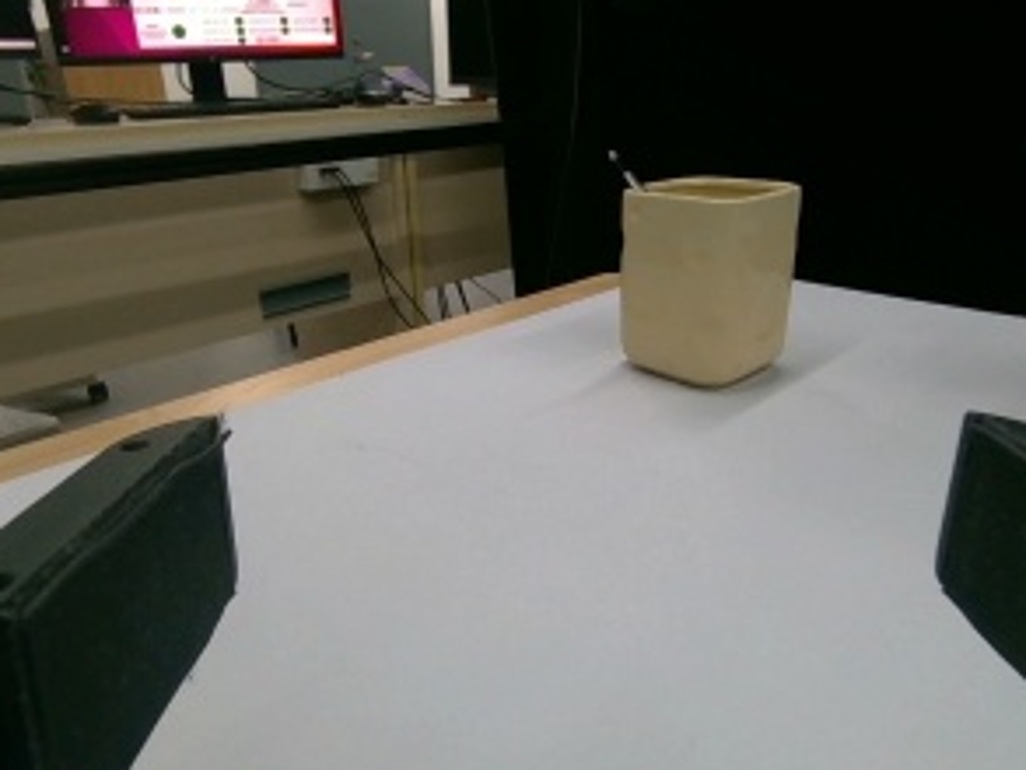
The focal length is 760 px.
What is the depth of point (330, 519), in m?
0.326
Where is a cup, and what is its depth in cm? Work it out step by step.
Location: (709, 225)
Endpoints: (620, 276), (787, 286)
Size in the image = sqrt((787 - 620)^2 + (286 - 276)^2) = 167 px
Physical size: about 9.5 cm
Distance from the camera = focal length * physical size / size in the image = 760 * 9.5 / 167 = 43.2 cm
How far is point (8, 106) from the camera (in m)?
1.558
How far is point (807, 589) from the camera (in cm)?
26.9
